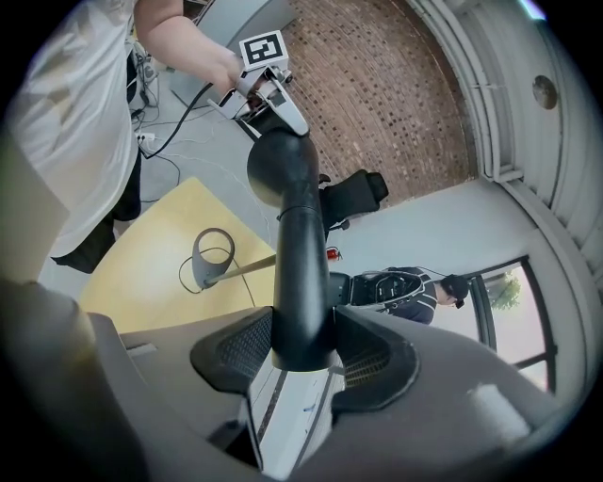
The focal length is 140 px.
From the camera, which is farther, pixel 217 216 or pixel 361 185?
pixel 361 185

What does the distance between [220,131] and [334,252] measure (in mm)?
2142

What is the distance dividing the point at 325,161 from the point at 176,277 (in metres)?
1.949

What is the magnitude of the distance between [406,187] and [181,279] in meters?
2.325

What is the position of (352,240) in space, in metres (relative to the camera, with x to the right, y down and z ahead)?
(0.703, 0.050, 1.952)

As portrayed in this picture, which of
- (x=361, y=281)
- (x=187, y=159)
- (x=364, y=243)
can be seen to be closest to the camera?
(x=361, y=281)

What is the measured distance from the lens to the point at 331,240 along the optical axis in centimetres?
226.5

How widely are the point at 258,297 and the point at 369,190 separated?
1.588 m

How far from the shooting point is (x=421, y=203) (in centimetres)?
154.8

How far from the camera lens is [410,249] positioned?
51.40 inches

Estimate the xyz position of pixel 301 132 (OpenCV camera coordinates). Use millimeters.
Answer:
(-2, -169, 199)

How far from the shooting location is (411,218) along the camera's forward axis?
152.3 centimetres

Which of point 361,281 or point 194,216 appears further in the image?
point 361,281

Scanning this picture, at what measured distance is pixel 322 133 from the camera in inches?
59.30

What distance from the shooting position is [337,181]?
1913 mm

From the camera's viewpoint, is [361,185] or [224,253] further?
[361,185]

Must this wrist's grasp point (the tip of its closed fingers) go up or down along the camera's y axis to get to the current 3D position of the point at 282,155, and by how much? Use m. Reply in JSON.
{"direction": "up", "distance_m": 0.170}

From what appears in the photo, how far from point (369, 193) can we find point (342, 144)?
697 mm

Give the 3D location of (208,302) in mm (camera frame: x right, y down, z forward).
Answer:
(-308, 215, 390)

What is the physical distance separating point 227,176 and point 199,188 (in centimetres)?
111.1

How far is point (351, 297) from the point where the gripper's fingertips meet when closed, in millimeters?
891

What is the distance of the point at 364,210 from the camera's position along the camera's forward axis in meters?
1.592

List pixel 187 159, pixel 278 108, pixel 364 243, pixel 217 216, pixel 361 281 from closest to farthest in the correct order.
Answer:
pixel 278 108 < pixel 217 216 < pixel 361 281 < pixel 187 159 < pixel 364 243

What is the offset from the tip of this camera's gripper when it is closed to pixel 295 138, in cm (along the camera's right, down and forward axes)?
(-0.5, -20.8, 9.2)

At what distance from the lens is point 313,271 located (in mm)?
115

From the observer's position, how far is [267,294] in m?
0.568

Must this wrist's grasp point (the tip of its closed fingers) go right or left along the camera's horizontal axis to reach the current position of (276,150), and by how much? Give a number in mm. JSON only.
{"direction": "left", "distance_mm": 32}
